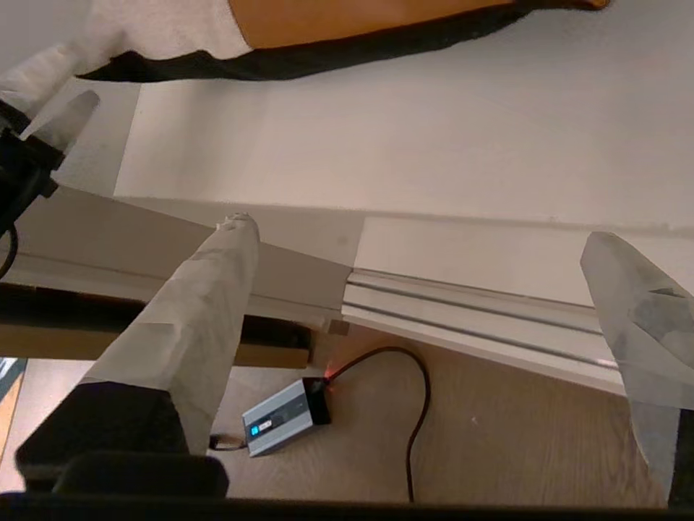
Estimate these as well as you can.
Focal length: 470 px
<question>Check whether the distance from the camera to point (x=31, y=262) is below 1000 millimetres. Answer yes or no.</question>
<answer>yes</answer>
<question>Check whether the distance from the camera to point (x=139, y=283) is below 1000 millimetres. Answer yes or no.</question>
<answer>yes</answer>
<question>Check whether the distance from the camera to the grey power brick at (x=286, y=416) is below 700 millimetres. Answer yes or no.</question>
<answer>no</answer>
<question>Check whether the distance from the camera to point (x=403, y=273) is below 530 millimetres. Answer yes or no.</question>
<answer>no</answer>
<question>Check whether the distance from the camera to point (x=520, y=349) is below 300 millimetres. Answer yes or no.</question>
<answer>no</answer>
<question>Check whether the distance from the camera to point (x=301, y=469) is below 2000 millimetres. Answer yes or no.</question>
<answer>yes</answer>
